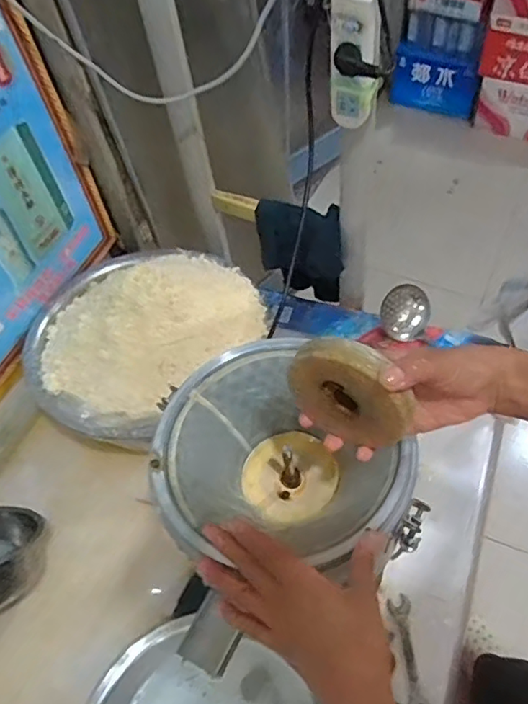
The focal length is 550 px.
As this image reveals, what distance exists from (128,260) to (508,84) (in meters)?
1.90

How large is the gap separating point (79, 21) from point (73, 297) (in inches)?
17.43

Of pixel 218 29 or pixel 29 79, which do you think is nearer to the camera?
pixel 29 79

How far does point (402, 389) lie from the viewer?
0.38 meters

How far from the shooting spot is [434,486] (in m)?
0.90

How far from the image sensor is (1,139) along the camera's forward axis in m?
0.92

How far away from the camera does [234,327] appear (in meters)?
0.97

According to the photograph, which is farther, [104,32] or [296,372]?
[104,32]

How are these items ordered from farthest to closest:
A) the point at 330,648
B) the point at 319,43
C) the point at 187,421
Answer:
the point at 319,43 > the point at 187,421 > the point at 330,648

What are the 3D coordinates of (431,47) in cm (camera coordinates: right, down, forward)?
(71.4, -123.9, 227.9)

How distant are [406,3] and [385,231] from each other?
0.89m

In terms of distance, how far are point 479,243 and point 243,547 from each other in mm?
1994

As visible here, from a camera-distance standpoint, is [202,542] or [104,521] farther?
[104,521]

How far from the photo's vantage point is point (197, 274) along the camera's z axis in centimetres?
102.4

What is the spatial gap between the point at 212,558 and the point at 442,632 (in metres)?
0.51

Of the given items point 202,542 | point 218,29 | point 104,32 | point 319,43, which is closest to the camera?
point 202,542

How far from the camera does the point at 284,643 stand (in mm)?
393

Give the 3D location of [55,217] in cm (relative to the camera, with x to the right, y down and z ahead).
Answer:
(-34.7, -22.4, 105.7)

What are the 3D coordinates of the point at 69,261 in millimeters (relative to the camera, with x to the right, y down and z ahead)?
(-343, -158, 1107)

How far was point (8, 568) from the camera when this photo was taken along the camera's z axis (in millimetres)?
780

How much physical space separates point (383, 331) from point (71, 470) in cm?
62.6

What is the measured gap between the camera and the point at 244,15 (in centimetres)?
122.0

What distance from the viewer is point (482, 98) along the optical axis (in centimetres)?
229.5
